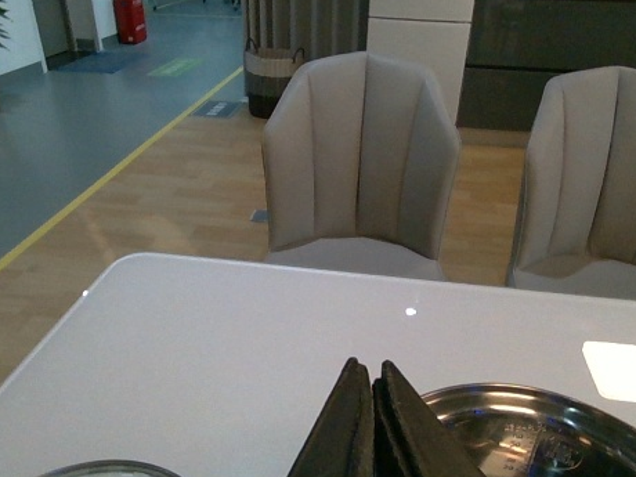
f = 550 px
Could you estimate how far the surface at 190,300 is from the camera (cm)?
75.8 cm

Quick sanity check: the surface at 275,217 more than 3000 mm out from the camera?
no

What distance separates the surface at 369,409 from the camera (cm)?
8.4 cm

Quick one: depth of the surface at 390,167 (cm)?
144.4 cm

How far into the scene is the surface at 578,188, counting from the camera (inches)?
53.0 in

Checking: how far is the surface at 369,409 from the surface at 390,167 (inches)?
54.6 in

